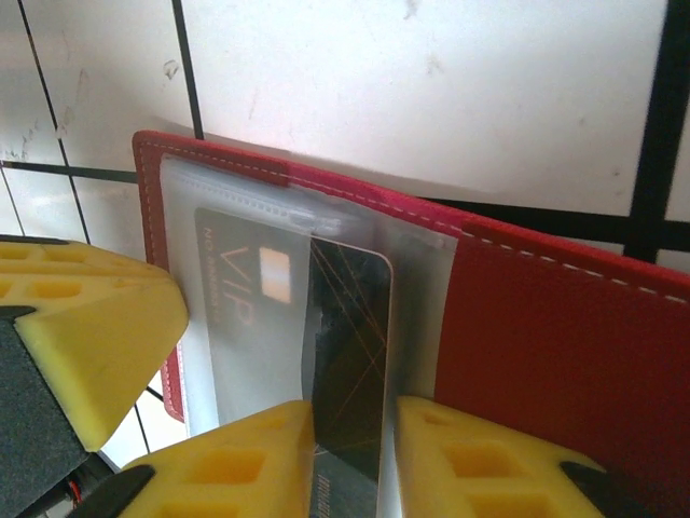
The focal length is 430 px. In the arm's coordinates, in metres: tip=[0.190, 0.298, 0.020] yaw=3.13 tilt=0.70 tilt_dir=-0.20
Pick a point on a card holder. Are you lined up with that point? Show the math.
Card holder: pixel (561, 345)
Spot straight below the gripper: (354, 420)
Offset right in the image ≈ 0.037 m
Offset up in the image ≈ 0.030 m
Image right, in the arm's axes = (cos(yaw), sin(yaw)) = (cos(3.13), sin(3.13)) = (-1.000, 0.012)
Image up, in the arm's axes = (-sin(yaw), cos(yaw)) = (-0.012, -1.000)
Move = offset right * image right + offset up * image up = 0.037 * (-1.000, 0.012) + 0.030 * (-0.012, -1.000) = (-0.037, -0.030) m
Goal = tip + move = (0.190, 0.298) + (-0.037, -0.030) = (0.153, 0.268) m
Length of the move = sqrt((-0.037)^2 + (-0.030)^2) = 0.048 m
Lined up (within 0.02 m)? 0.048 >= 0.02, so no
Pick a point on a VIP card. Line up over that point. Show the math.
VIP card: pixel (248, 291)
Spot straight below the gripper: (354, 420)
Offset right in the image ≈ -0.029 m
Offset up in the image ≈ 0.024 m
Image right, in the arm's axes = (cos(yaw), sin(yaw)) = (cos(3.13), sin(3.13)) = (-1.000, 0.012)
Image up, in the arm's axes = (-sin(yaw), cos(yaw)) = (-0.012, -1.000)
Move = offset right * image right + offset up * image up = -0.029 * (-1.000, 0.012) + 0.024 * (-0.012, -1.000) = (0.029, -0.024) m
Goal = tip + move = (0.190, 0.298) + (0.029, -0.024) = (0.219, 0.274) m
Length of the move = sqrt(0.029^2 + (-0.024)^2) = 0.038 m
Lined up before moving (within 0.02 m)? 0.038 >= 0.02, so no
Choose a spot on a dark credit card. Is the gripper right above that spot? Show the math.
Dark credit card: pixel (350, 324)
Spot straight below the gripper: (354, 420)
Offset right in the image ≈ 0.002 m
Offset up in the image ≈ 0.025 m
Image right, in the arm's axes = (cos(yaw), sin(yaw)) = (cos(3.13), sin(3.13)) = (-1.000, 0.012)
Image up, in the arm's axes = (-sin(yaw), cos(yaw)) = (-0.012, -1.000)
Move = offset right * image right + offset up * image up = 0.002 * (-1.000, 0.012) + 0.025 * (-0.012, -1.000) = (-0.002, -0.025) m
Goal = tip + move = (0.190, 0.298) + (-0.002, -0.025) = (0.188, 0.273) m
Length of the move = sqrt((-0.002)^2 + (-0.025)^2) = 0.025 m
Lined up (within 0.02 m)? 0.025 >= 0.02, so no
